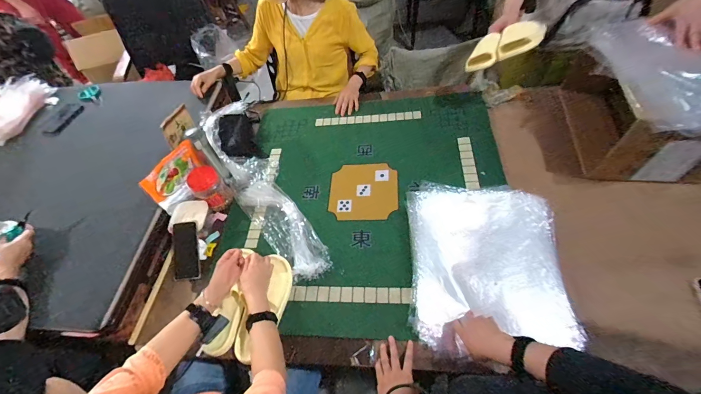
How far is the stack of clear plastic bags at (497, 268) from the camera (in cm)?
75.1
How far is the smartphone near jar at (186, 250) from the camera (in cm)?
89.4
